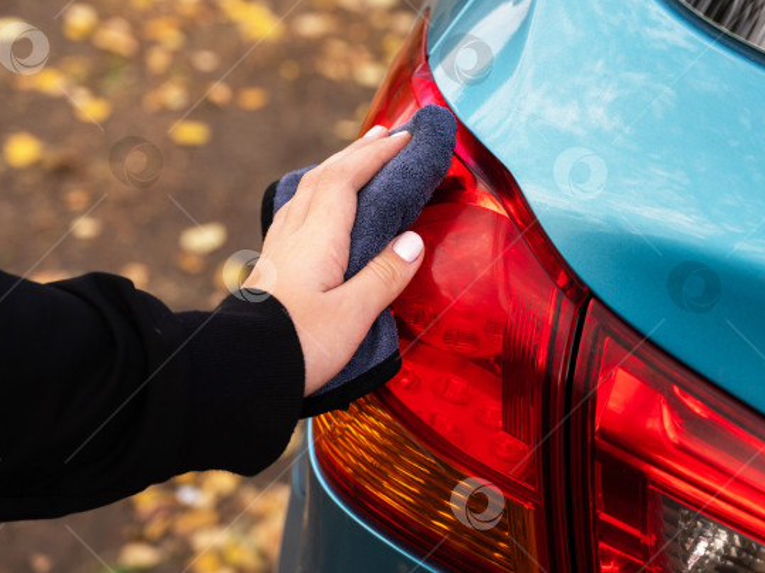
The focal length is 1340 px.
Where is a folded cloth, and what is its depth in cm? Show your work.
Location: (372, 237)
Edges: (335, 407), (423, 107)
Size in pixels = √((423 - 335)² + (407 - 107)²) = 313 px
Actual size ≈ 18.5 cm
Depth = focal length · actual size / size in pixels = 1340 · 18.5 / 313 = 79.2 cm
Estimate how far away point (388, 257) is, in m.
0.794
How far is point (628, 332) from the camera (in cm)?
70.5
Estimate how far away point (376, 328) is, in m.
0.794
